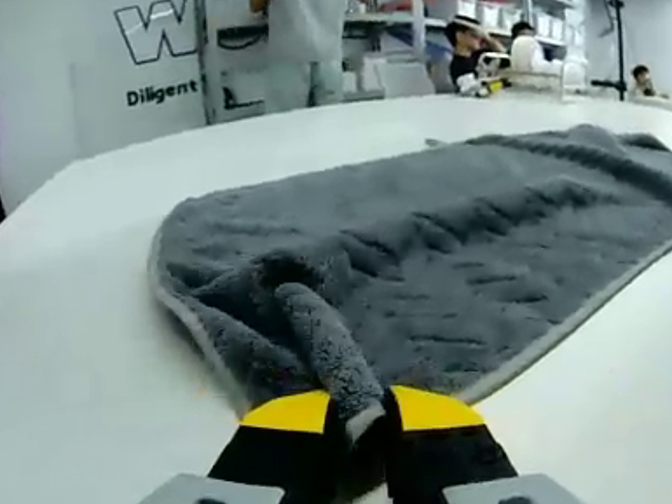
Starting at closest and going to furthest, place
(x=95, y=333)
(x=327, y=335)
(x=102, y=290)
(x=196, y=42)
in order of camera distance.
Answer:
(x=327, y=335), (x=95, y=333), (x=102, y=290), (x=196, y=42)

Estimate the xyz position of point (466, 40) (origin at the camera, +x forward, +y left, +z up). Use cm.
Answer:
(202.9, -84.4, 137.8)

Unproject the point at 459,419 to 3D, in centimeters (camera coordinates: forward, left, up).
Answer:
(8.8, -3.2, -4.6)

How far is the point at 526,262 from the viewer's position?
19.0cm

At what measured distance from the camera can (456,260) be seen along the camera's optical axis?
0.200m

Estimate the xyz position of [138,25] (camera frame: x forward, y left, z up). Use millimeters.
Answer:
(1966, 1422, 1551)

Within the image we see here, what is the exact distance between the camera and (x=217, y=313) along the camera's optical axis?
16.1cm

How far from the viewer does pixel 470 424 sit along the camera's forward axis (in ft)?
0.281

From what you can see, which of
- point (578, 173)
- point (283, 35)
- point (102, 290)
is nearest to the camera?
point (102, 290)

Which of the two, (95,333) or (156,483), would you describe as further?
(95,333)

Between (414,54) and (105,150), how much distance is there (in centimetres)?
234.8

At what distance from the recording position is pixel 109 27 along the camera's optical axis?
6.075 ft

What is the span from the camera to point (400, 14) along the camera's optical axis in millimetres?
2282

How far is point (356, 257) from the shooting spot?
196 mm

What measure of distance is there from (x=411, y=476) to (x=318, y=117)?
0.895 metres

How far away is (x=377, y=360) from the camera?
0.450ft

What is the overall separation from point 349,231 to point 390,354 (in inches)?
3.39

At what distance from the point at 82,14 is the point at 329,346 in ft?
9.371

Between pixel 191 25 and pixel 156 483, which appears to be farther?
pixel 191 25

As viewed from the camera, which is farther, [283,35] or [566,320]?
[283,35]

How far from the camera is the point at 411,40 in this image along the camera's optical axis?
2939 mm

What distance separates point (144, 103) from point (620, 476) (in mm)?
2813

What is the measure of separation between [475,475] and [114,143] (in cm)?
277.4
